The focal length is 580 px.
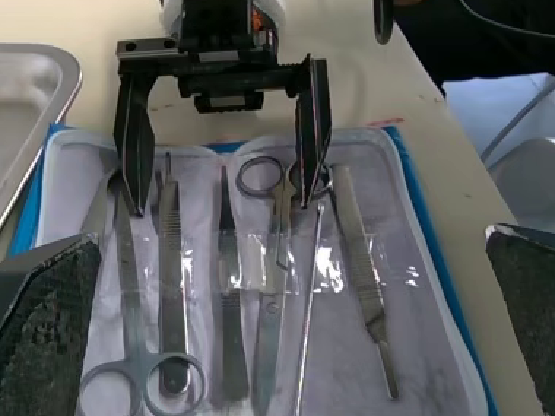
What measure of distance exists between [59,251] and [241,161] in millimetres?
204

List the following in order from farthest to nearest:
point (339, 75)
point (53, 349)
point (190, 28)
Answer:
point (339, 75), point (190, 28), point (53, 349)

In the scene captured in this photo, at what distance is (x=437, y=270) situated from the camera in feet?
0.78

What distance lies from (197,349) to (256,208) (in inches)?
2.95

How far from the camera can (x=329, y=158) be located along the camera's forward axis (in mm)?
288

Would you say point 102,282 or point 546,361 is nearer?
point 546,361

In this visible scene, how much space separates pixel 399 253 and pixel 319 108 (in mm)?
75

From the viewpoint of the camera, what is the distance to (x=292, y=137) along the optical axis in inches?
11.59

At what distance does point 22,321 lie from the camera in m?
0.07

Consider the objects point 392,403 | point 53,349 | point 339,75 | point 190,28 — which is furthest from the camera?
point 339,75

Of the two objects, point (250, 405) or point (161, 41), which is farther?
point (161, 41)

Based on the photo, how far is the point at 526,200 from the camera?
450 millimetres

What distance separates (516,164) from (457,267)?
253 mm

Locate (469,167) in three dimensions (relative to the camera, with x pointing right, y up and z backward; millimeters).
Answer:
(92, 20, -281)

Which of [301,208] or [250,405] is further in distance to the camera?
[301,208]

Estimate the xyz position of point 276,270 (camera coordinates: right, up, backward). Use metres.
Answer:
(-0.001, -0.026, -0.241)

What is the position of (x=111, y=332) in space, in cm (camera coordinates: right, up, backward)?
(-6.5, -4.8, -22.1)

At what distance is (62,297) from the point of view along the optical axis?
0.08 meters

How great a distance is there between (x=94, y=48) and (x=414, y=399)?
28.5cm

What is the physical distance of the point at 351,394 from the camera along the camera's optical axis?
0.669 feet

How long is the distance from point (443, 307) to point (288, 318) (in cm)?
5.9

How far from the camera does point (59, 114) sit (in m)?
0.30

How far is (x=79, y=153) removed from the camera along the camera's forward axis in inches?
11.10
